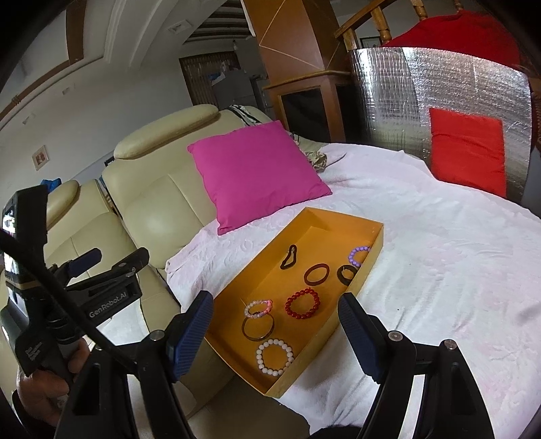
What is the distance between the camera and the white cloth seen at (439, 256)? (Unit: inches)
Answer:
13.4 inches
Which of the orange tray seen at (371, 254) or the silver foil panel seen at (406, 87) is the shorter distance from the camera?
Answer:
the orange tray
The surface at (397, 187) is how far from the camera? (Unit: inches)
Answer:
23.5 inches
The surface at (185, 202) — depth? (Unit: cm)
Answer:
66.5 centimetres
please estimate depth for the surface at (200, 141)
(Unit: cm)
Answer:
66.6 centimetres
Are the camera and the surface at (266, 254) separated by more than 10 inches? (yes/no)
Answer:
yes
